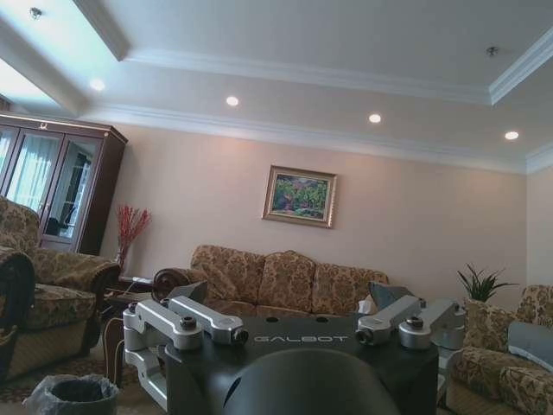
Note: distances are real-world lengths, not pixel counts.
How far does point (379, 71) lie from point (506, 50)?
916mm

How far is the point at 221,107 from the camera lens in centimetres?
374.7

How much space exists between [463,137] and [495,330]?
219.2 cm

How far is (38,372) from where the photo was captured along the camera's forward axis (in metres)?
1.827

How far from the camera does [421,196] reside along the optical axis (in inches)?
148.24

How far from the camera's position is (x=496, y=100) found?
285.9 cm

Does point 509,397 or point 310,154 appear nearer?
point 509,397

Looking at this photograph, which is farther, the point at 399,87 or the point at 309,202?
the point at 309,202

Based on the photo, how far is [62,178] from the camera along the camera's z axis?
353.3cm

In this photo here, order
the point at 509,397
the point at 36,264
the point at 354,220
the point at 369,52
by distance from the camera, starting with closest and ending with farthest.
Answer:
the point at 509,397, the point at 36,264, the point at 369,52, the point at 354,220

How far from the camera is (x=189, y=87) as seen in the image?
11.249ft

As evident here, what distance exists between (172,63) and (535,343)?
3.392 meters

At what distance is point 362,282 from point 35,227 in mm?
2760

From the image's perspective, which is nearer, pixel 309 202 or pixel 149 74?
pixel 149 74

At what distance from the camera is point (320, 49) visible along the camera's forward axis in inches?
108.09

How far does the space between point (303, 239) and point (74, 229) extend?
7.761ft

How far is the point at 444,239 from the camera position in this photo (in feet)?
12.022

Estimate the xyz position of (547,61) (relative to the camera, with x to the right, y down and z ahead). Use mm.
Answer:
(1941, -1041, 2354)

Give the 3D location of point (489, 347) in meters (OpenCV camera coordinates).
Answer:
(1.396, 0.884, 2.139)

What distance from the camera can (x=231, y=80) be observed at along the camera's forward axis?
126.36 inches

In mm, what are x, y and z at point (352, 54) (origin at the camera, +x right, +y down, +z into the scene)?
(664, -1267, 2749)

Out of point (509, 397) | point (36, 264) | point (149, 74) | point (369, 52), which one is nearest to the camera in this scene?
point (509, 397)

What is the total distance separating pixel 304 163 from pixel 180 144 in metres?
1.471
